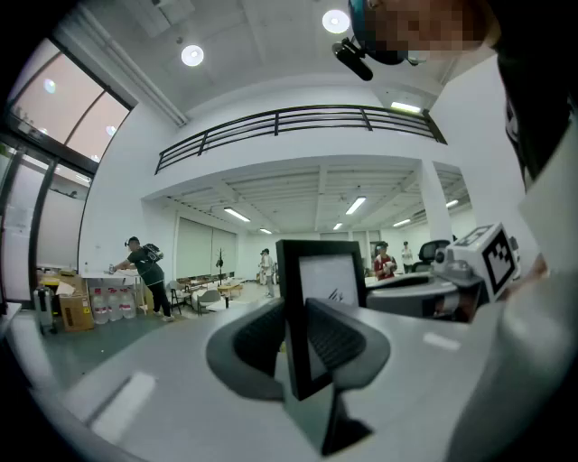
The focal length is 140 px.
Please tell me the depth of the spot at (254, 257) as seen from the camera. Use a full sentence. The range from the camera to the spot at (254, 257) is 6.28 meters.
For the log: distance between the spot at (324, 137) and the spot at (254, 257)? Use a full sentence. The Euclidean distance from the spot at (324, 137) to the spot at (254, 257) measures 5.77 meters.
Guess how far the spot at (191, 138) is from the lens. Use a full sentence. The spot at (191, 138) is at a depth of 2.23 meters.
